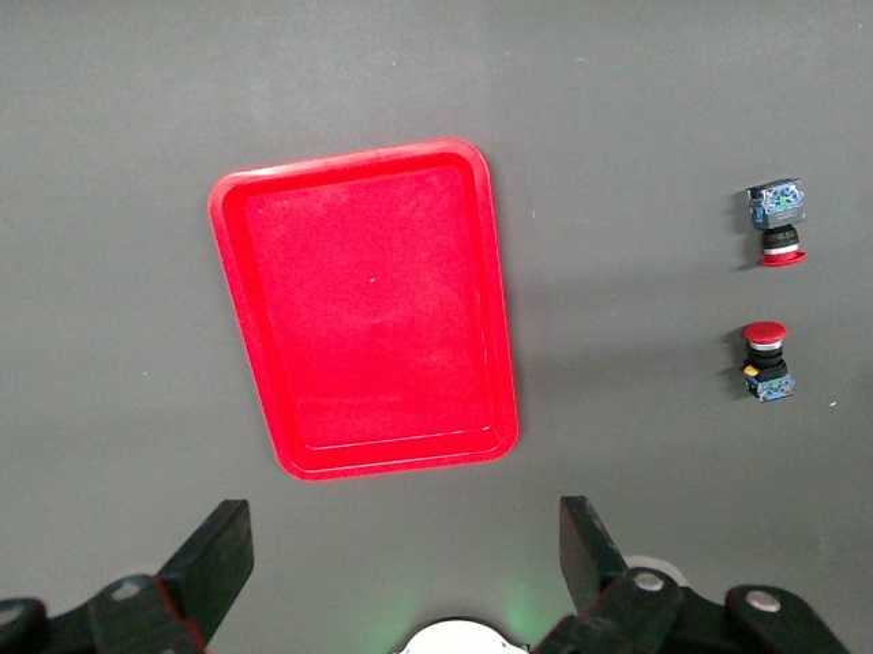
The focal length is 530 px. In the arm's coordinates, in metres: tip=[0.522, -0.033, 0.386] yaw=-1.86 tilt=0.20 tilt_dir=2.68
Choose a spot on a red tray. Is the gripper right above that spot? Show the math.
Red tray: pixel (359, 258)
Going straight down, the gripper lands at: (443, 286)
Offset right in the picture ≈ -0.083 m
Offset up in the picture ≈ 0.031 m
Picture right, in the arm's axes = (cos(yaw), sin(yaw)) = (cos(-1.86), sin(-1.86)) = (-0.285, -0.958)
Picture up, in the arm's axes = (-sin(yaw), cos(yaw)) = (0.958, -0.285)
Move = offset right × picture right + offset up × picture up = -0.083 × (-0.285, -0.958) + 0.031 × (0.958, -0.285) = (0.053, 0.071) m
New position = tip + move = (0.522, -0.033) + (0.053, 0.071) = (0.575, 0.038) m
Distance to move = √(0.053² + 0.071²) = 0.089 m
Lined up (within 0.02 m)? 0.089 ≥ 0.02, so no
